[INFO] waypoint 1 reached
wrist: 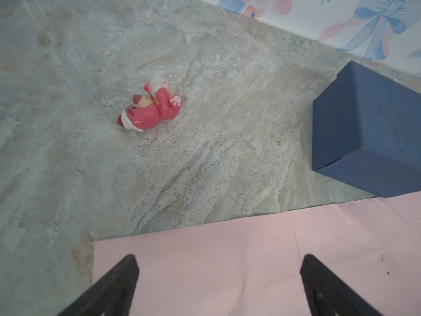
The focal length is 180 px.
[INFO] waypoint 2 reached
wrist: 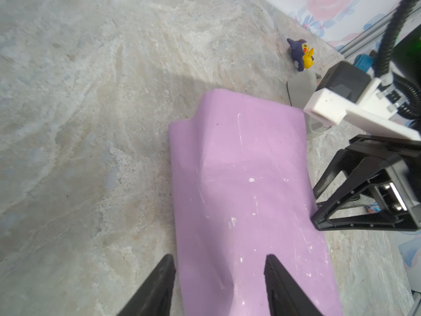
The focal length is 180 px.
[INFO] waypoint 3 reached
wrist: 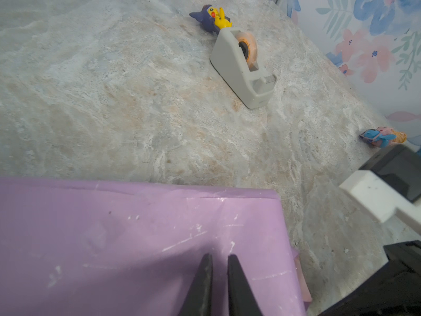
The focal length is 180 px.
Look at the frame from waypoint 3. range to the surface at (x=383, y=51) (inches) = 17
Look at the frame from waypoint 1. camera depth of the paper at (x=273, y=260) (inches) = 7
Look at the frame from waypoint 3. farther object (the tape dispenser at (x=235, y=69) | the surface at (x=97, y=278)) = tape dispenser at (x=235, y=69)
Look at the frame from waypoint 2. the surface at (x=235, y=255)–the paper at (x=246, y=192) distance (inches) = 2
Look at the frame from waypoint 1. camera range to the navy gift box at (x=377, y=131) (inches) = 7
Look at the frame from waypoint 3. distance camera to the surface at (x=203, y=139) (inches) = 9
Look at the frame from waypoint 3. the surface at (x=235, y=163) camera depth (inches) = 9
